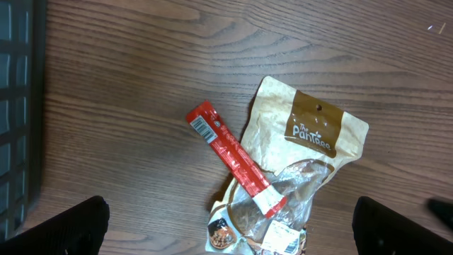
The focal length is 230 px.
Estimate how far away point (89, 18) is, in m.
0.238
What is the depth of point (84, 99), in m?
0.256
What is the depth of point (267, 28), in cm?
26.1
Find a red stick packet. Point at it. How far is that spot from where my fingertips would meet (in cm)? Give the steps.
Where the fingertips would meet: at (225, 209), depth ≈ 9.5 cm
Red stick packet: at (203, 119), depth ≈ 27.0 cm
Forward = object depth - fingertip depth = 27.0 - 9.5 = 17.5 cm
Right of the fingertips ≈ -2.7 cm
Down from the fingertips ≈ -4.4 cm
Distance = sqrt(forward^2 + right^2 + down^2) = sqrt(17.5^2 + (-2.7)^2 + (-4.4)^2) = 18.2 cm
